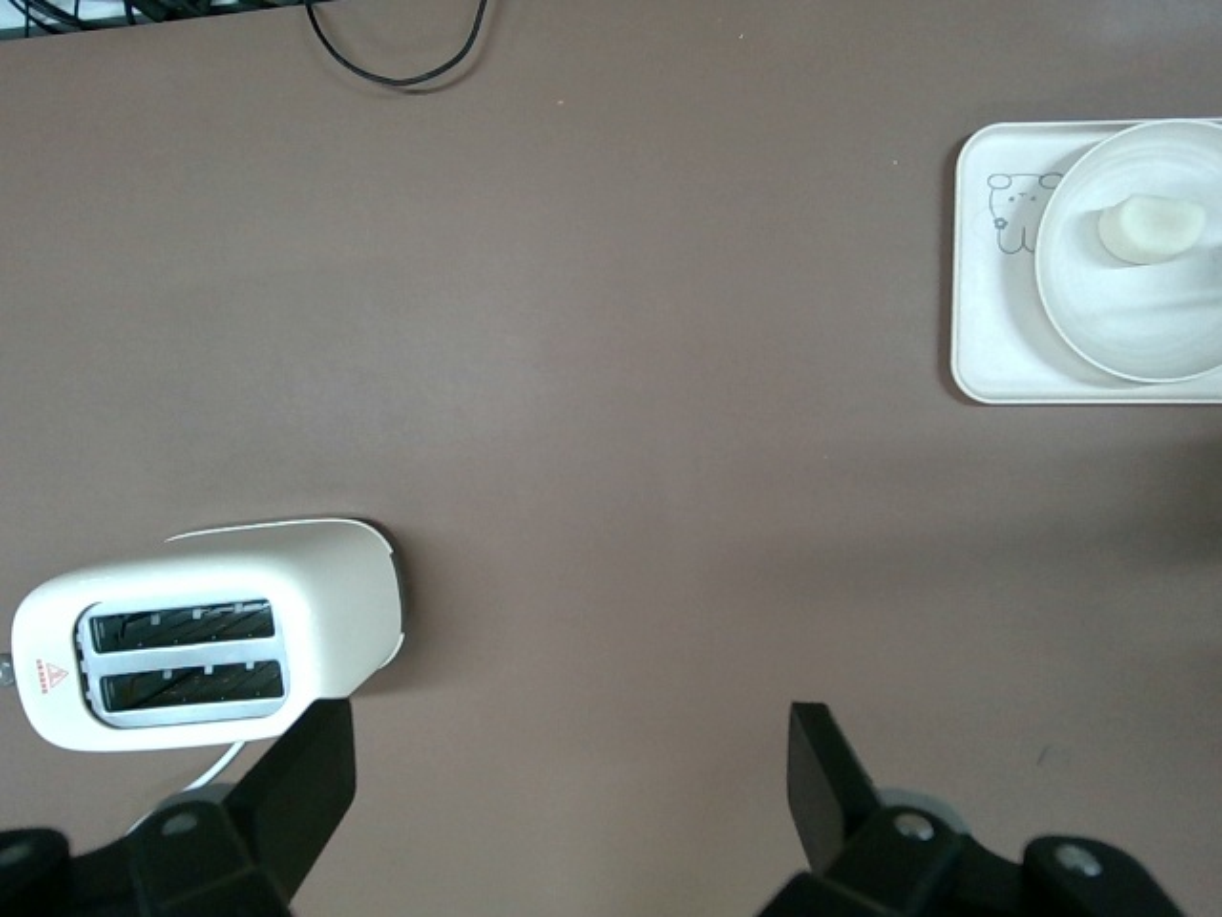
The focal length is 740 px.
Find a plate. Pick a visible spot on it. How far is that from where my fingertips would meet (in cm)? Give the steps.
Where the fingertips would meet: pixel (570, 746), depth: about 16.4 cm
Plate: pixel (1142, 323), depth: about 59.3 cm
Ahead = object depth - fingertip depth = 59.3 - 16.4 = 42.9 cm
Right of the fingertips: about 43.6 cm
Down from the fingertips: about -17.8 cm
Straight-line distance = sqrt(ahead^2 + right^2 + down^2) = sqrt(42.9^2 + 43.6^2 + (-17.8)^2) = 63.7 cm
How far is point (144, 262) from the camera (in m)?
0.626
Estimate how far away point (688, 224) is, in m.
0.606
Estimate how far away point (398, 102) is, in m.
0.608
